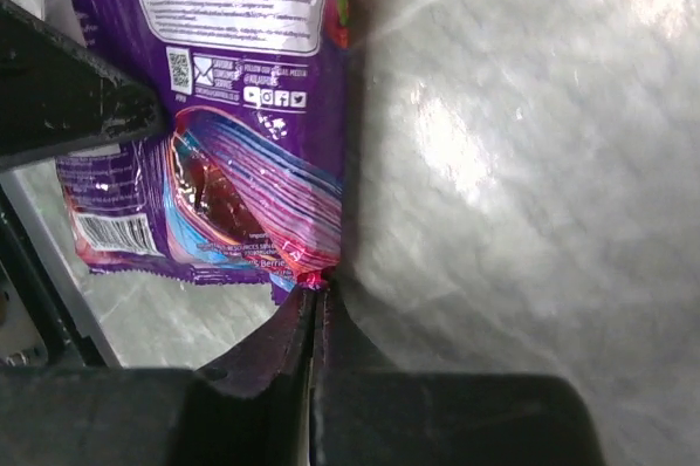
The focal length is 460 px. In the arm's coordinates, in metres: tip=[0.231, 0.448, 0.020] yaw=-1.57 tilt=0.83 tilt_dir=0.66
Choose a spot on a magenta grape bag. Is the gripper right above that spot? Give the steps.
Magenta grape bag: at (227, 199)
Going straight down, the gripper lands at: (325, 286)
Offset right in the image ~ -0.014 m
Offset up in the image ~ 0.032 m
Image right, in the arm's axes = (cos(yaw), sin(yaw)) = (cos(-1.57), sin(-1.57)) = (0.001, -1.000)
Image up, in the arm's axes = (-sin(yaw), cos(yaw)) = (1.000, 0.001)
Move = offset right * image right + offset up * image up = -0.014 * (0.001, -1.000) + 0.032 * (1.000, 0.001) = (0.032, 0.014) m
New position = tip + move = (0.231, 0.448) + (0.032, 0.014) = (0.263, 0.462) m
Length of the move = sqrt(0.032**2 + 0.014**2) = 0.035 m
Lined up (within 0.02 m)? 0.035 >= 0.02, so no
